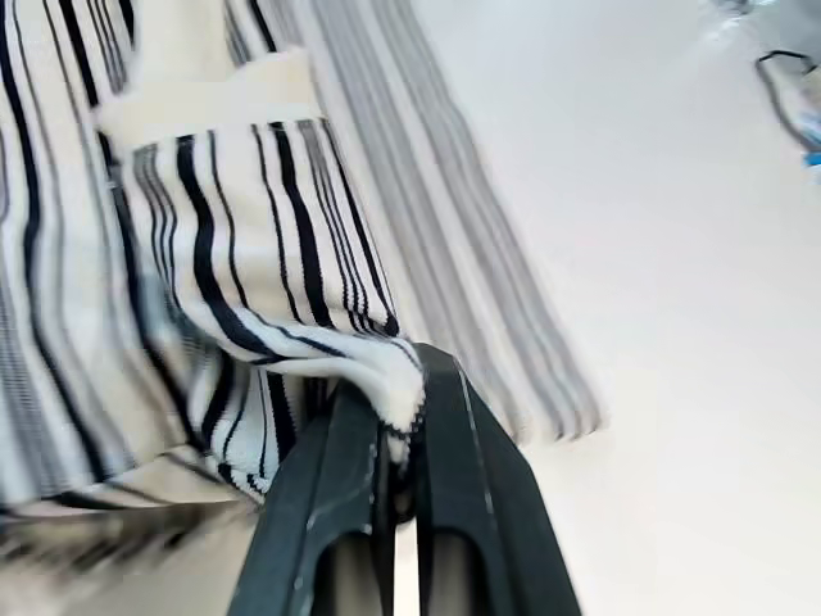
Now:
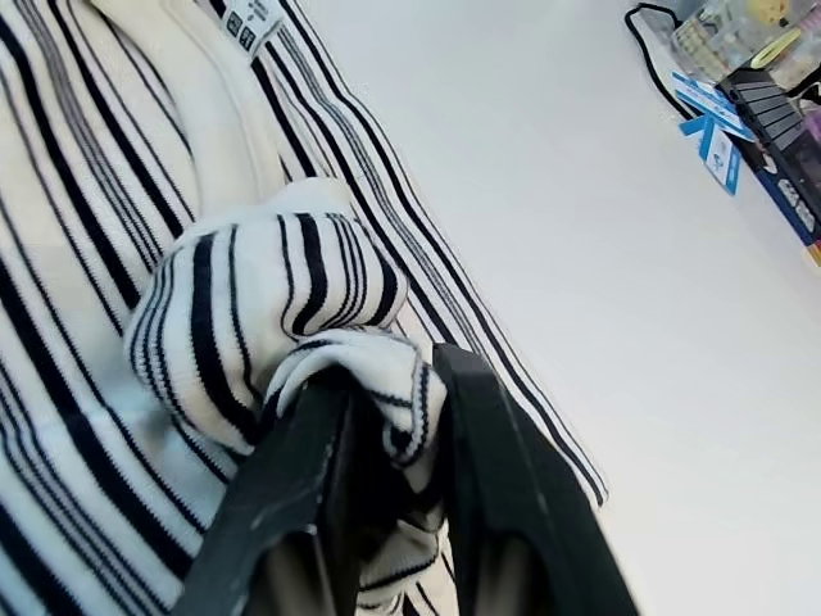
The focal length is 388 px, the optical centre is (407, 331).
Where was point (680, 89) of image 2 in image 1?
[810, 127]
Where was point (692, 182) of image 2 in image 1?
[814, 210]
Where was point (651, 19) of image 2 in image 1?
[783, 65]
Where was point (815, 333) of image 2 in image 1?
out of view
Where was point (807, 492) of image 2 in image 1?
out of view
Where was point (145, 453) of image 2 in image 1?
moved
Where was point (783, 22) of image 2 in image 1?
out of view
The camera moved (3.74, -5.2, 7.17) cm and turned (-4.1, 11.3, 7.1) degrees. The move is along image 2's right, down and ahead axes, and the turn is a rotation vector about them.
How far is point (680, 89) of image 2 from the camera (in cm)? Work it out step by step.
Match in image 1: (810, 127)
Lens distortion: too large to triangulate
Depth by eye ≈ 40.8 cm
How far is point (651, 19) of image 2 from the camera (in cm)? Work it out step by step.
Match in image 1: (783, 65)
Lens distortion: too large to triangulate
Depth by eye ≈ 45.2 cm
